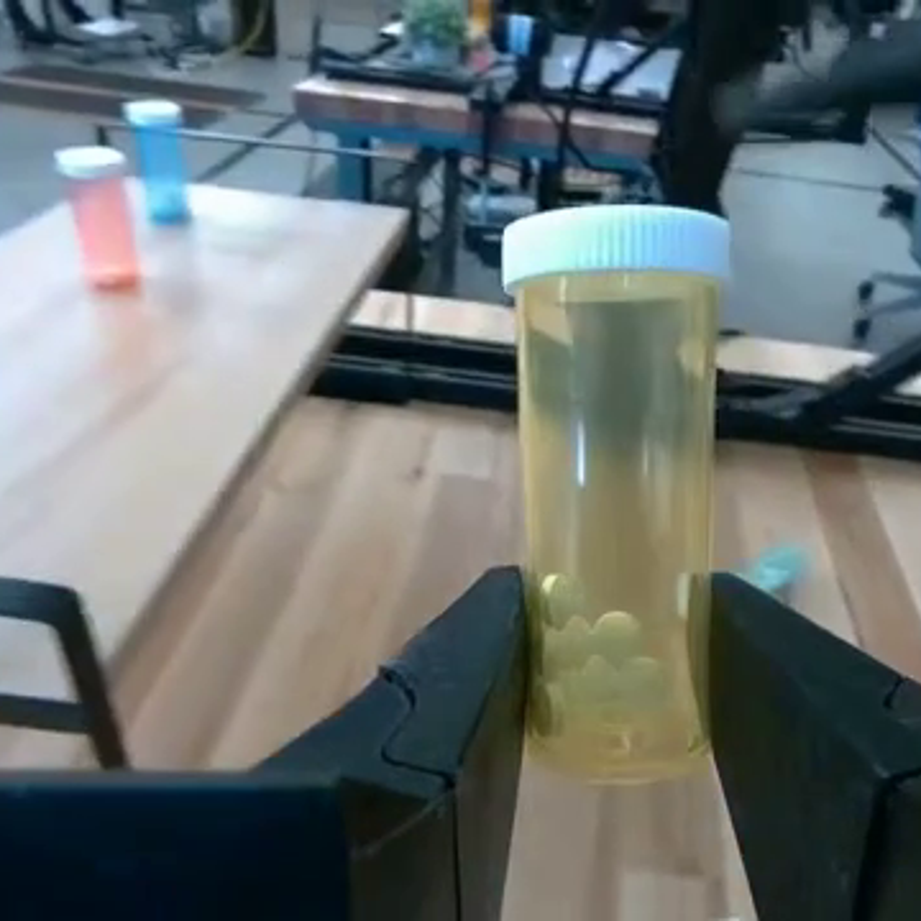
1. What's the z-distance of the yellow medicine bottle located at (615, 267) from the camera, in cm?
9.1 cm.
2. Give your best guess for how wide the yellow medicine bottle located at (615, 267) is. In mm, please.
21 mm.
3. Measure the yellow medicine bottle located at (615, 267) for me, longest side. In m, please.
0.064 m.
